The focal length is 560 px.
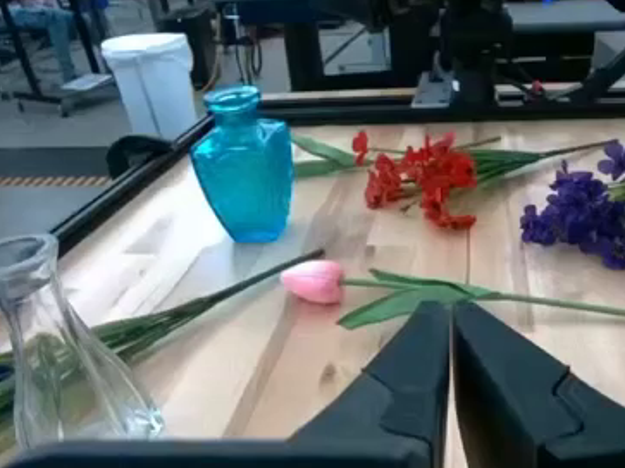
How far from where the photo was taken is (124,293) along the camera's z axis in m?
0.456

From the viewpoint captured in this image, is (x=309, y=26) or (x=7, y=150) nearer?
(x=309, y=26)

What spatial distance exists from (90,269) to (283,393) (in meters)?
0.243

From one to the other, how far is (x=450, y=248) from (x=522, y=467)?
0.392m

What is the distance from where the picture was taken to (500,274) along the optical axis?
1.314 feet

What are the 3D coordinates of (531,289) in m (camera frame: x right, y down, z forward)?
(0.155, 0.040, 0.378)

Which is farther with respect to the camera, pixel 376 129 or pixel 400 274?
pixel 376 129

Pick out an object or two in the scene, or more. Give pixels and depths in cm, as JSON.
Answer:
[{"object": "bench", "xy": [567, 18], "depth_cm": 94.7}]

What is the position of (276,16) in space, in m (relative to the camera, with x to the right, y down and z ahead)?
(-0.065, -0.414, 1.075)

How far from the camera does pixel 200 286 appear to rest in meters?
0.450

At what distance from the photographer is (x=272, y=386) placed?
33.8 cm

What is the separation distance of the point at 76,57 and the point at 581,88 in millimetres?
4759

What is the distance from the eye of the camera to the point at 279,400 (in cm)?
32.7

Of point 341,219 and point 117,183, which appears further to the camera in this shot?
point 117,183

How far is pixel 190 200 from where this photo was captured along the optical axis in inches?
23.62

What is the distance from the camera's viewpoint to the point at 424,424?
0.197 feet

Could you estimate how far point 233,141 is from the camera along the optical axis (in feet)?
1.496

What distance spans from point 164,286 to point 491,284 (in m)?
0.252
